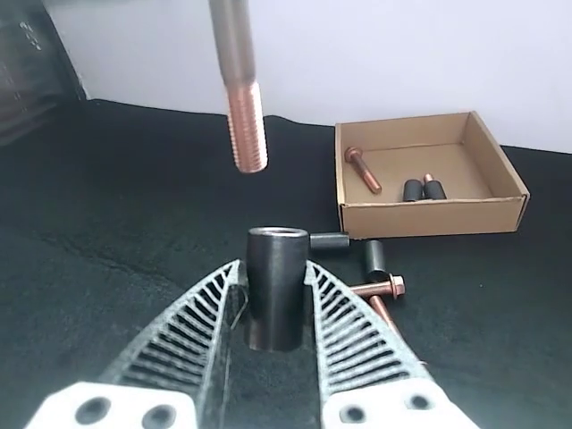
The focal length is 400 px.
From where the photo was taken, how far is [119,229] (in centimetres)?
43.3

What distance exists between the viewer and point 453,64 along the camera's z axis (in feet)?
1.413

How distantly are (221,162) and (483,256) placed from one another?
0.314 meters

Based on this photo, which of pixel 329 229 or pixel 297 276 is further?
pixel 329 229

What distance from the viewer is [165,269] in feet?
1.242

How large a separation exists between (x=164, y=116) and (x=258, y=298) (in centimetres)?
58.1

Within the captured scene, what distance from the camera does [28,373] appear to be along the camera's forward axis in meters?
0.307

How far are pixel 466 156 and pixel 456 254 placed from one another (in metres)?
0.140

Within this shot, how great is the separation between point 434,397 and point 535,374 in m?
0.239

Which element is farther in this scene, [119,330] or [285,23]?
[285,23]

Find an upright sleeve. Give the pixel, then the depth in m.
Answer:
(274, 295), 0.123 m

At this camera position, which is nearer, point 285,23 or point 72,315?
point 72,315

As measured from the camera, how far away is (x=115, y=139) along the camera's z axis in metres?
0.609

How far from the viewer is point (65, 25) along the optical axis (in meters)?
0.635

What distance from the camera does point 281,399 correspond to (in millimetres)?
277

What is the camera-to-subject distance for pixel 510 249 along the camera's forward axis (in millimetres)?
345

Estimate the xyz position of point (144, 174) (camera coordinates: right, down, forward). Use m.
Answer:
(-0.173, -0.042, 0.514)

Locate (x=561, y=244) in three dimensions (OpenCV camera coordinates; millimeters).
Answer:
(235, 30, 340)
